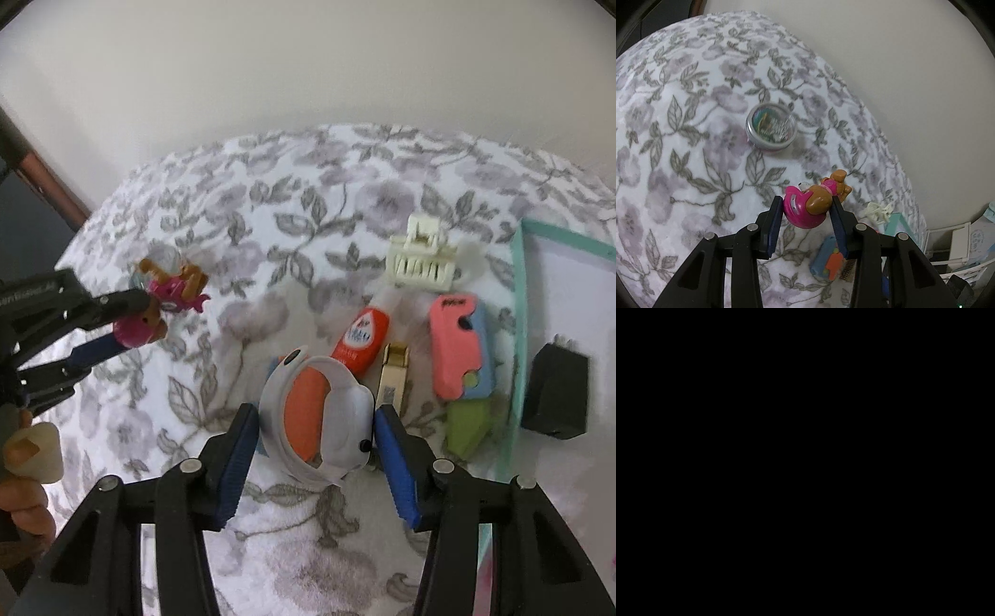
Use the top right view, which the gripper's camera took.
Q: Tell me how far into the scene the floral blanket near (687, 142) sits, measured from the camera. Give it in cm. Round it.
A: Roughly 14 centimetres.
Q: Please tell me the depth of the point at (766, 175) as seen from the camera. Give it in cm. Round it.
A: Roughly 19 centimetres.
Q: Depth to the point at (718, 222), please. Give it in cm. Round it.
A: Roughly 14 centimetres.
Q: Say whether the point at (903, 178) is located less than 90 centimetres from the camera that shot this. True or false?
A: True.
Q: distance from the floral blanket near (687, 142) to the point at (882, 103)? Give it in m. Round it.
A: Roughly 0.48 metres.
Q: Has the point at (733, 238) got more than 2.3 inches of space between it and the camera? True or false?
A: True.
